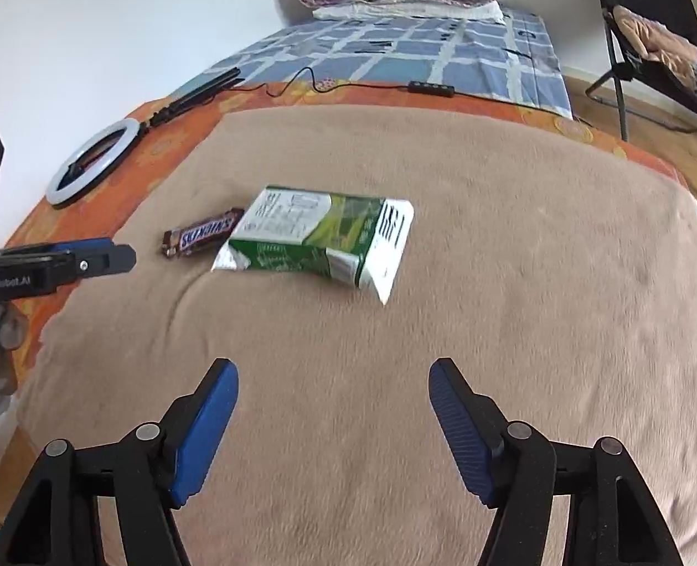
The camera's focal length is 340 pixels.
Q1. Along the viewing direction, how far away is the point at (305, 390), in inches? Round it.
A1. 8

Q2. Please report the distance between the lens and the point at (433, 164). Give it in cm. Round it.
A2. 30

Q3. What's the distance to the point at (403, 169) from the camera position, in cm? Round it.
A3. 30

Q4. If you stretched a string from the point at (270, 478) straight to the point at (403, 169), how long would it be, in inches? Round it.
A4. 11

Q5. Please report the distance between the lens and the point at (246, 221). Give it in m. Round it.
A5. 0.24

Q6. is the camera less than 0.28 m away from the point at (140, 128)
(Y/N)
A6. N

